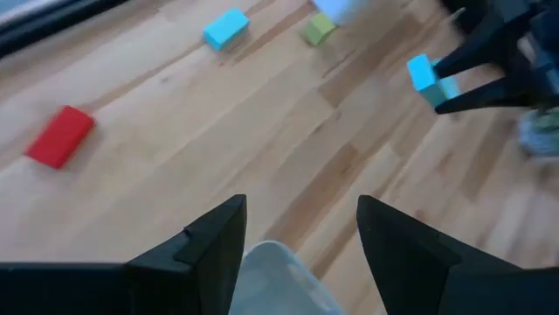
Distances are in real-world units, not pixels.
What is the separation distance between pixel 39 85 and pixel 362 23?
457mm

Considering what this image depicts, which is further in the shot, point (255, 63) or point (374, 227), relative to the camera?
point (255, 63)

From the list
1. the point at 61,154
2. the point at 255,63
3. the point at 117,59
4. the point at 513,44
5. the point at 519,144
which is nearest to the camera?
the point at 513,44

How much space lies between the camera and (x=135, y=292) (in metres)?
0.037

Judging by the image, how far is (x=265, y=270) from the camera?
31.6 centimetres

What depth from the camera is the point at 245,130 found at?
355mm

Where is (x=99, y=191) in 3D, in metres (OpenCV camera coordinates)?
(-0.185, 0.031, 0.285)

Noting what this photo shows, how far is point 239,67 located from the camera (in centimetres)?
37.5

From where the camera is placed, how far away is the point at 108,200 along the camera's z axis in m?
0.286

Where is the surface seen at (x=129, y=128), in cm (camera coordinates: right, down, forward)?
(-16.7, -3.5, 31.0)

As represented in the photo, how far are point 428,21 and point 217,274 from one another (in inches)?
24.69

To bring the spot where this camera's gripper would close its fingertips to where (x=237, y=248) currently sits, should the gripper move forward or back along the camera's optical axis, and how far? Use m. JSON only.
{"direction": "back", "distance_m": 0.020}

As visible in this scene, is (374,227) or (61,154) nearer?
(374,227)

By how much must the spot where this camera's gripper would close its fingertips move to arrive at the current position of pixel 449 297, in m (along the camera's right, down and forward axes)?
(0.026, 0.010, -0.050)

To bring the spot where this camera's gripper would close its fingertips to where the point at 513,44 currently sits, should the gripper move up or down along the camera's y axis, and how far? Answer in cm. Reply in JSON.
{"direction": "up", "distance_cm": 11.9}

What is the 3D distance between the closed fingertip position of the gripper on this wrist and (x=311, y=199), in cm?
25.4

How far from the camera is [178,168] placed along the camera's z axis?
317mm

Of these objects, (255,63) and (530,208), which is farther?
(530,208)

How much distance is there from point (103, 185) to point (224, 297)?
0.881 ft

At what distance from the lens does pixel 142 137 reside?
31.2cm

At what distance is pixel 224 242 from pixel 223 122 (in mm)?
288

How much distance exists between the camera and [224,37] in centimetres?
36.2

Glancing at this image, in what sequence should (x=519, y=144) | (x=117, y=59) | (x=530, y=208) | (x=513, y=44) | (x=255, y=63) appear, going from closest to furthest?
(x=513, y=44) < (x=117, y=59) < (x=255, y=63) < (x=530, y=208) < (x=519, y=144)

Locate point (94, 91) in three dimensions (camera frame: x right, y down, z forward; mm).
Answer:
(-205, -75, 308)

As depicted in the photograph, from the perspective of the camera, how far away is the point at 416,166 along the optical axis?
43.2 centimetres

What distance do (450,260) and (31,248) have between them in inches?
13.14

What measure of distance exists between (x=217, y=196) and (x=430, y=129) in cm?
35.9
